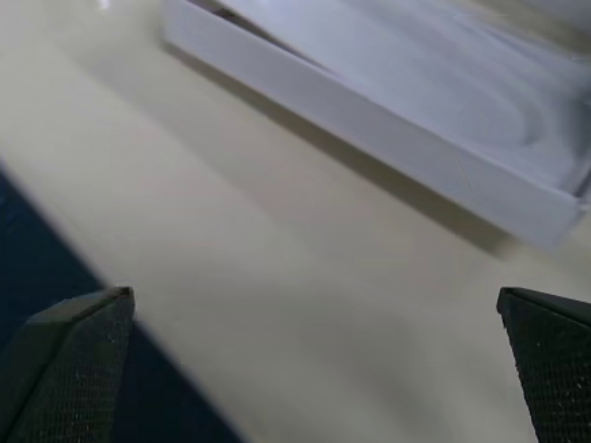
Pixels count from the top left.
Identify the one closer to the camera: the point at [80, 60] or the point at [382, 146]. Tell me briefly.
The point at [382, 146] is closer to the camera.
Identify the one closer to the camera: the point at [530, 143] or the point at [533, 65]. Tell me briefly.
The point at [530, 143] is closer to the camera.
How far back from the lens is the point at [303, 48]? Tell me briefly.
That's 21.7 cm.
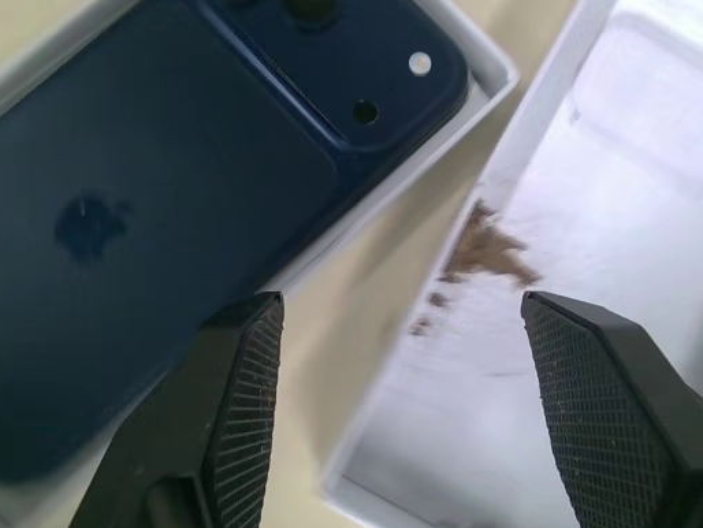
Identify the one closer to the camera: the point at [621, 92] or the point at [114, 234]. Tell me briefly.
The point at [114, 234] is closer to the camera.
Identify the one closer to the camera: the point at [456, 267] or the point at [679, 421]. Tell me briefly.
The point at [679, 421] is closer to the camera.
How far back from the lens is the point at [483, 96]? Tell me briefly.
That's 18.0 cm.
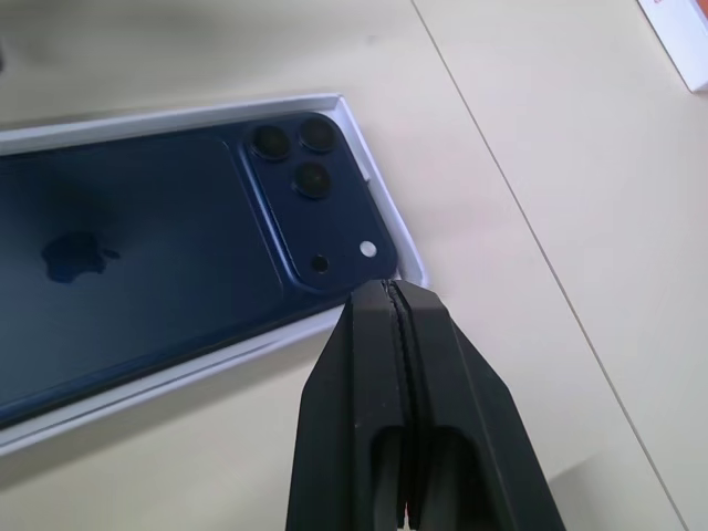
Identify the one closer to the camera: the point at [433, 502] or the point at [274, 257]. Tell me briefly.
The point at [433, 502] is closer to the camera.
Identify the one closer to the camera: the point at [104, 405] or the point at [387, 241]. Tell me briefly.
The point at [104, 405] is closer to the camera.
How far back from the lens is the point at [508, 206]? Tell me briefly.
That's 23.9 cm.
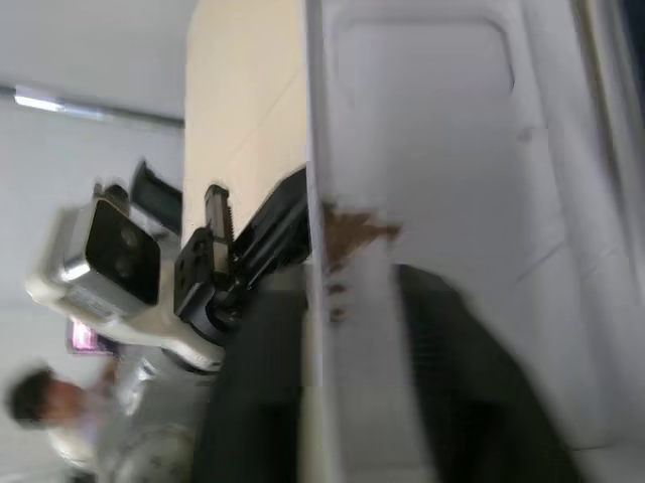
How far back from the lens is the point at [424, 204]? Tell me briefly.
That's 12.4 cm.
